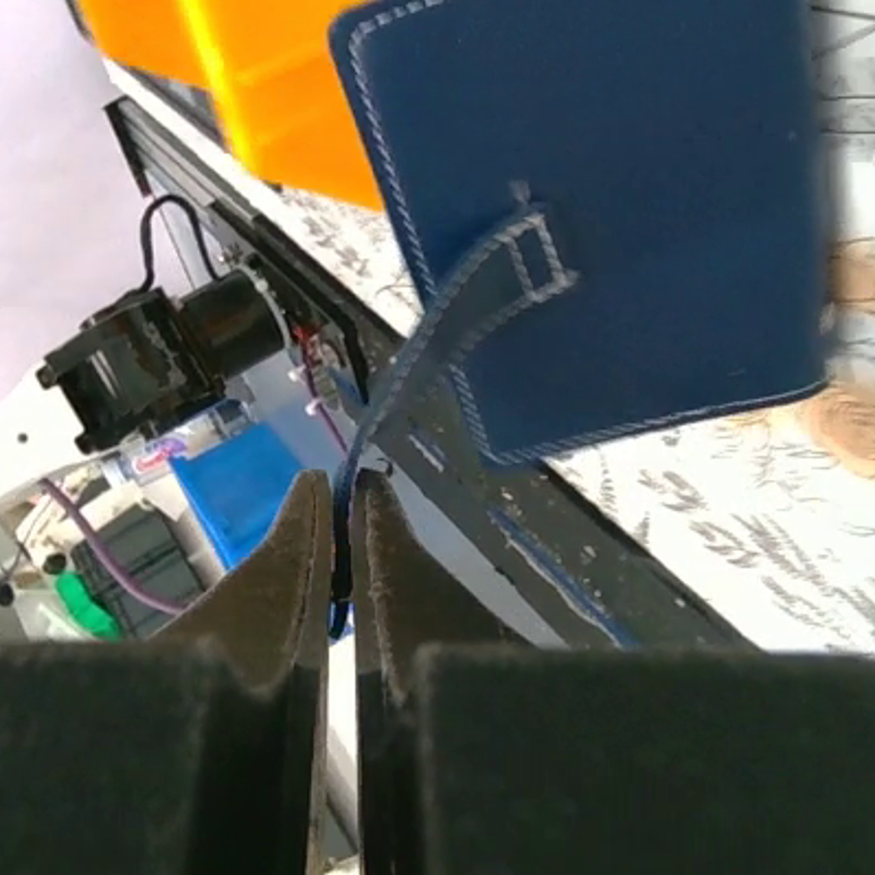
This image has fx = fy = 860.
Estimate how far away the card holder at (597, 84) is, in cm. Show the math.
True span ~ 7.1 cm
Opposite edges: (387, 204), (813, 107)
Span in pixels = sqrt((813 - 387)**2 + (204 - 107)**2) = 437 px
Distance = focal length * true span / span in pixels = 860 * 7.1 / 437 = 14.0 cm
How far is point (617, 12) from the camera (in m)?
0.131
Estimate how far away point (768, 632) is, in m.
0.262
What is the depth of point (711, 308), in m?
0.155
